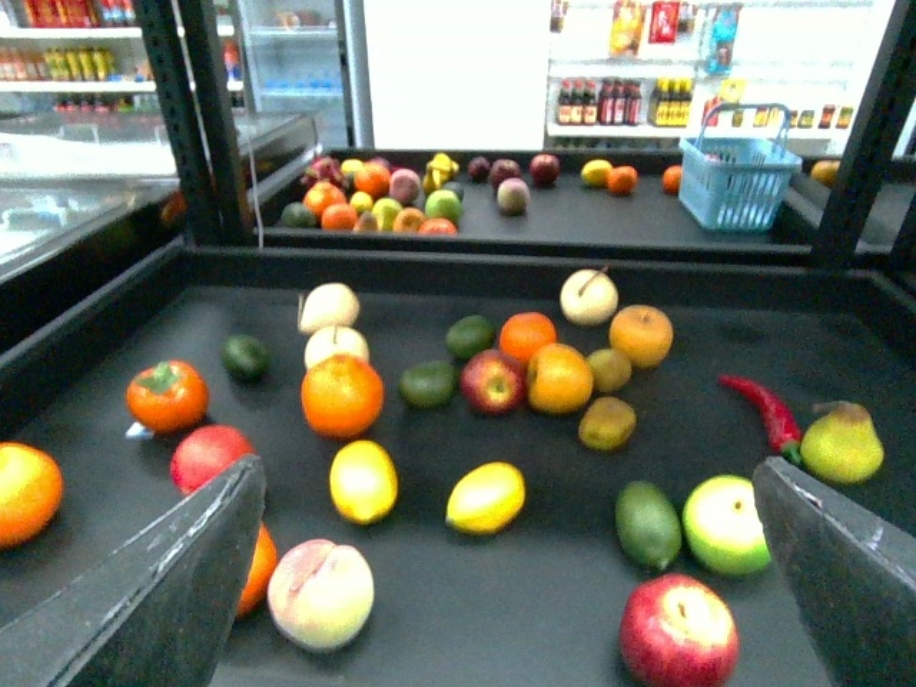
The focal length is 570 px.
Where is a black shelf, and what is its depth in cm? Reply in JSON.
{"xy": [471, 630], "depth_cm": 48.2}
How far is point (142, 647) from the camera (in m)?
0.07
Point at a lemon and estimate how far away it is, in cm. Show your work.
Position in the image: (487, 495)
Edge pixels: (456, 530), (518, 468)
Apparent size = sqrt((518 - 456)^2 + (530 - 468)^2) = 88 px
Physical size: about 8.9 cm
Distance = focal length * physical size / apparent size = 570 * 8.9 / 88 = 57.6 cm
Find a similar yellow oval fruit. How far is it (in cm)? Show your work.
Position in the image: (364, 480)
Edge pixels: (350, 444), (376, 521)
Apparent size = sqrt((376 - 350)^2 + (521 - 444)^2) = 81 px
Physical size: about 8.8 cm
Distance = focal length * physical size / apparent size = 570 * 8.8 / 81 = 61.9 cm
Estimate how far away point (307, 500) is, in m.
0.61
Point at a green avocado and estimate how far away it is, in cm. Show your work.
Position in the image: (649, 523)
Edge pixels: (649, 483), (649, 568)
Apparent size = 568 - 483 = 85 px
Physical size: about 8.4 cm
Distance = focal length * physical size / apparent size = 570 * 8.4 / 85 = 56.3 cm
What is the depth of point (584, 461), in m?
0.66
